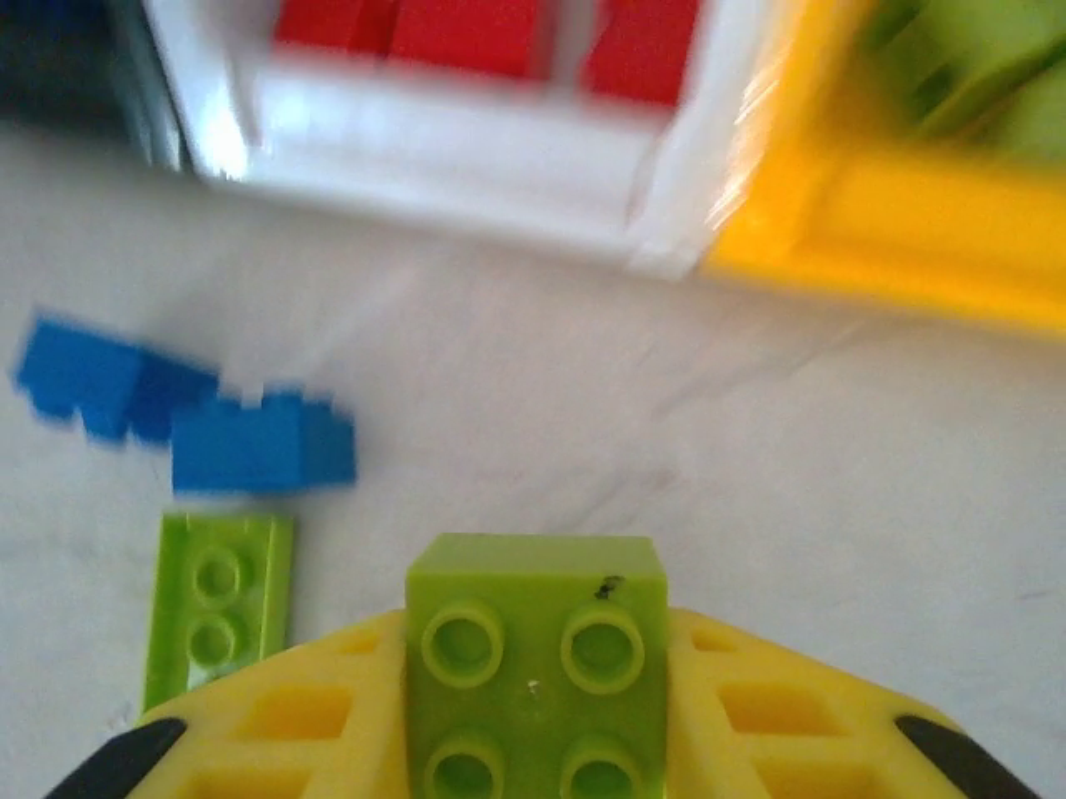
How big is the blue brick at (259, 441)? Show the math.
Actual size: about 4.1 cm
Edges: (174, 441), (353, 441)
Apparent size = 353 - 174 = 179 px
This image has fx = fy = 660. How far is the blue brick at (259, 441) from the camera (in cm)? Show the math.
Depth = focal length * actual size / apparent size = 660 * 4.1 / 179 = 15.1 cm
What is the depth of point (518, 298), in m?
0.172
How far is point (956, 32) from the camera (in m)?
0.131
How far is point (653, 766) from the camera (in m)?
0.061
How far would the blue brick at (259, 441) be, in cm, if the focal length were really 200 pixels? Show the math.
Depth = focal length * actual size / apparent size = 200 * 4.1 / 179 = 4.6 cm
